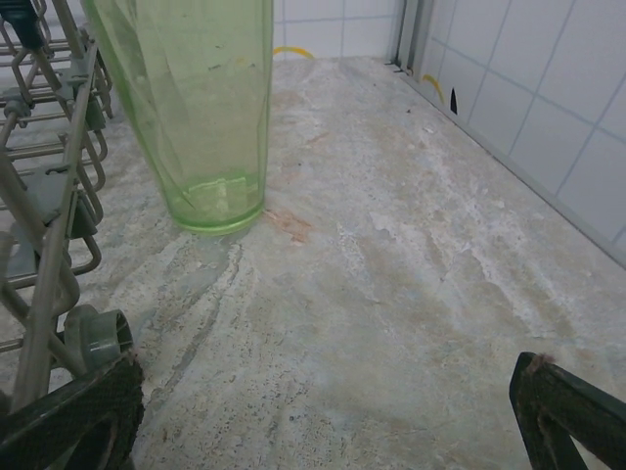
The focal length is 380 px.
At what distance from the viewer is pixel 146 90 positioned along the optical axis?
6.28 inches

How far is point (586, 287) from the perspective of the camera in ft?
0.676

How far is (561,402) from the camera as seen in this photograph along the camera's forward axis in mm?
74

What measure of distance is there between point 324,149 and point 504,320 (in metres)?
0.184

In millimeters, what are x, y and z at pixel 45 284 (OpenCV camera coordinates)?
(-76, 14, 106)

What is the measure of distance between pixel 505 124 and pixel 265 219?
0.967ft

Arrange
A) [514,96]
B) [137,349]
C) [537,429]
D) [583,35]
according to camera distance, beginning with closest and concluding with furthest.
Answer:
[537,429] → [137,349] → [583,35] → [514,96]

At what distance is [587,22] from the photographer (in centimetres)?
29.7

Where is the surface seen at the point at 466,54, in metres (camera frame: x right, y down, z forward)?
(0.172, -0.208, 0.437)

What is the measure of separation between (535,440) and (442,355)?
0.089 m

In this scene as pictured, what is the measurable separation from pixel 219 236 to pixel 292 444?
124mm

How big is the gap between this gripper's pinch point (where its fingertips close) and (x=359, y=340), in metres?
0.085

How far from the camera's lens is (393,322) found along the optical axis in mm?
185

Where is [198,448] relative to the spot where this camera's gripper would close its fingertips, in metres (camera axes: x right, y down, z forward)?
(-0.046, 0.044, 0.045)

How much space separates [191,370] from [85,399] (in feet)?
0.306

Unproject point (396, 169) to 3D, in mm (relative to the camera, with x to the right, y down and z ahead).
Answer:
(60, -49, 288)

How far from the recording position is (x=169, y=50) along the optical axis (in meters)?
0.147

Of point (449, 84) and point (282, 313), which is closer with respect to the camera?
point (282, 313)

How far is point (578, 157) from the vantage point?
0.320 meters

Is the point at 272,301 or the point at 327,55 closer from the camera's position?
the point at 272,301

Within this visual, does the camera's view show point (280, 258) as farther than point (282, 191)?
No

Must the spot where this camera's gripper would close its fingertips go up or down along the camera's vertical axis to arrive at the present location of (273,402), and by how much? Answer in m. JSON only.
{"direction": "down", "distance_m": 0.033}

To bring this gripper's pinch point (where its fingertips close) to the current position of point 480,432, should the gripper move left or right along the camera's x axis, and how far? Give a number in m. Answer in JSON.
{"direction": "right", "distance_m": 0.062}

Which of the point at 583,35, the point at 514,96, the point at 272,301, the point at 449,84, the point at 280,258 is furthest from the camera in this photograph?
the point at 449,84

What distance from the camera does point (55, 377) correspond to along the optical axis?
0.515ft

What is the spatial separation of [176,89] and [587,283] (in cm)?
23.0

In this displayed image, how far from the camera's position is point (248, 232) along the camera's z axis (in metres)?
0.229
